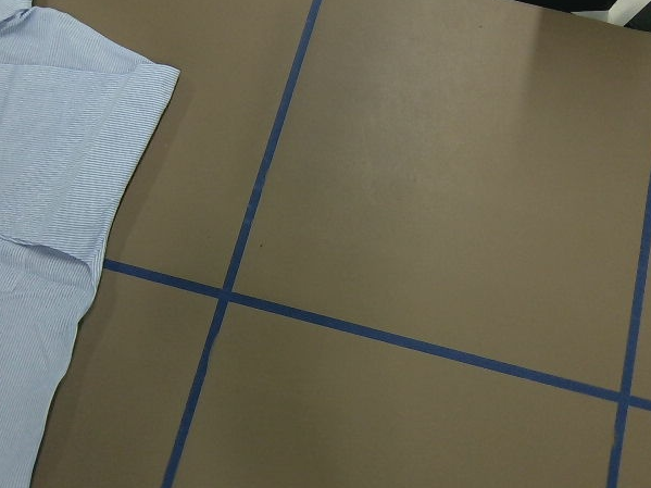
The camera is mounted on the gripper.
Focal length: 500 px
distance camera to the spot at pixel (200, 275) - 50.4 centimeters
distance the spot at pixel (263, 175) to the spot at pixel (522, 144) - 27.6 centimeters
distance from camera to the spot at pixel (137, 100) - 53.6 centimeters
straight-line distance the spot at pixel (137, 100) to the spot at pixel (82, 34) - 10.5 centimeters
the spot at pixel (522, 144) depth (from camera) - 53.1 centimeters
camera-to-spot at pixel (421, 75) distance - 54.5 centimeters
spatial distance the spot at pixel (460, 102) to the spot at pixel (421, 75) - 5.2 centimeters
